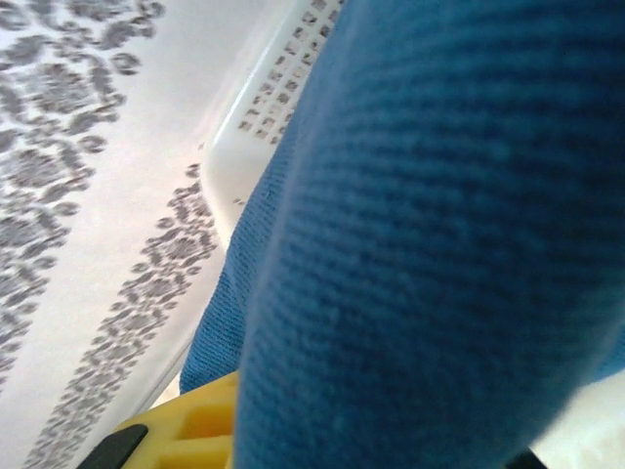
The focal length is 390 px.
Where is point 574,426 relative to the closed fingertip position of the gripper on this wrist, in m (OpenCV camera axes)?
(0.143, 0.068, 0.115)

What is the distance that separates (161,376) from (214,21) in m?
0.445

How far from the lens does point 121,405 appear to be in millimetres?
538

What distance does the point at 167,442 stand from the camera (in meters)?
0.059

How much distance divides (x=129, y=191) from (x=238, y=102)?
108 millimetres

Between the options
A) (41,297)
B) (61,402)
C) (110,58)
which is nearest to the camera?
(110,58)

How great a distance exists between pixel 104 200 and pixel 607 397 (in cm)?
34.3

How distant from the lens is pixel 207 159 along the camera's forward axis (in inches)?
11.01

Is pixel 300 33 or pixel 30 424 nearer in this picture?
pixel 300 33

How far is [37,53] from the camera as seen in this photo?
0.201 metres

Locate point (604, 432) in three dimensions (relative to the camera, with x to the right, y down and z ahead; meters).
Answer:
(0.153, 0.102, 0.200)

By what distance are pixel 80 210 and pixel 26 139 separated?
6.6cm

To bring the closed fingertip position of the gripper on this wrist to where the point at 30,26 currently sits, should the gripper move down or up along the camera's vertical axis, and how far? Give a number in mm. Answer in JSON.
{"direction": "up", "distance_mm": 142}

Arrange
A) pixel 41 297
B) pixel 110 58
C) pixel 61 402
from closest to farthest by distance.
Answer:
1. pixel 110 58
2. pixel 41 297
3. pixel 61 402

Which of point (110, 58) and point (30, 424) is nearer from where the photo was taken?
point (110, 58)

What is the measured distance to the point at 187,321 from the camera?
1.513 ft

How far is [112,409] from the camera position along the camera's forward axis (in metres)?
0.540

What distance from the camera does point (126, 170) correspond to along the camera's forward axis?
0.277 m

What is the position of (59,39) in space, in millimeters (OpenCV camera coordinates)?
(-134, -106, 201)

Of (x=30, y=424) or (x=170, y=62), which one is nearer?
(x=170, y=62)

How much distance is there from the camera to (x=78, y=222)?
290 mm

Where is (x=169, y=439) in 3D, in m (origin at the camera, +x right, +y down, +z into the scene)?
(-0.023, 0.032, 0.060)

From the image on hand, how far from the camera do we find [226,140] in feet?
0.921

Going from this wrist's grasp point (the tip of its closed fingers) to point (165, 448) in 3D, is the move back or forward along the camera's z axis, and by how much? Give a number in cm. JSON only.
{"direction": "back", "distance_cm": 3.6}

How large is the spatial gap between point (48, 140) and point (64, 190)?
4.1 cm

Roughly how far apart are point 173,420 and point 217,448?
0.011m

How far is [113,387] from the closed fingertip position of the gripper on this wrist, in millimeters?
507
